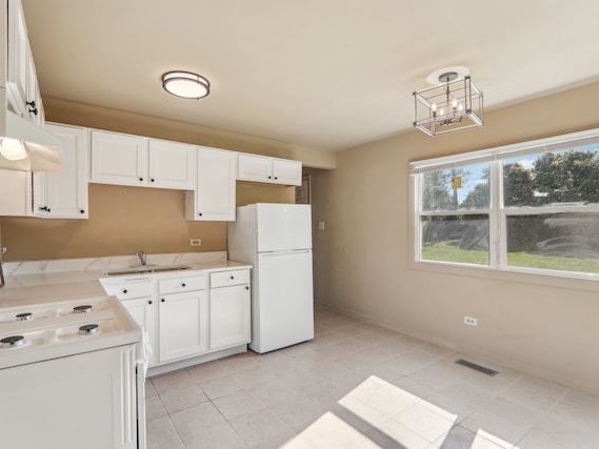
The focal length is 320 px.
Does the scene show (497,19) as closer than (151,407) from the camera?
Yes

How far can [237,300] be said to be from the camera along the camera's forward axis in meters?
3.25

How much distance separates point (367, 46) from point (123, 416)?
91.8 inches

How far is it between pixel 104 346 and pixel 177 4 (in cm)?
166

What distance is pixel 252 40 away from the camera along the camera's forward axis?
1.95 m

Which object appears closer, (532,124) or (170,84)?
(170,84)

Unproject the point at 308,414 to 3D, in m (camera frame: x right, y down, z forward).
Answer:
(0.06, 1.34, 2.26)

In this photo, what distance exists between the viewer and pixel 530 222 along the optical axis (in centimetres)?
302

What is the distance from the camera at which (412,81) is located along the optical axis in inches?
99.6

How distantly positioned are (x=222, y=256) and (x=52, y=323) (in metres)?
2.41

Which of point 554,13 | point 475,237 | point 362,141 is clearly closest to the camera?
point 554,13

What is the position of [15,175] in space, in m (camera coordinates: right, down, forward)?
(-1.52, -0.27, 1.66)

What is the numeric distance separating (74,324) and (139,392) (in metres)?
0.44

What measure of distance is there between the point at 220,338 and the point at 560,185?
3364 millimetres

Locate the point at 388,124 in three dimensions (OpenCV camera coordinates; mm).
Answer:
(998, -1122, 3629)

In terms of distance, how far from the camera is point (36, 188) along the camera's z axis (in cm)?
195

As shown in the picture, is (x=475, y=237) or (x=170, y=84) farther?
(x=475, y=237)

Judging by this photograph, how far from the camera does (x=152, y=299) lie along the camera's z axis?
2724 millimetres

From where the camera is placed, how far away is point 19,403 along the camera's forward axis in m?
1.04

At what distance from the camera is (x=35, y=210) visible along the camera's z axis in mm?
1933

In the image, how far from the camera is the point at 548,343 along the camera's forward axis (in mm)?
2832

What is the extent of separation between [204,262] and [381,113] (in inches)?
97.4

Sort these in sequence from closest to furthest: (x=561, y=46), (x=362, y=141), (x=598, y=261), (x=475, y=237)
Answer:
(x=561, y=46), (x=598, y=261), (x=475, y=237), (x=362, y=141)
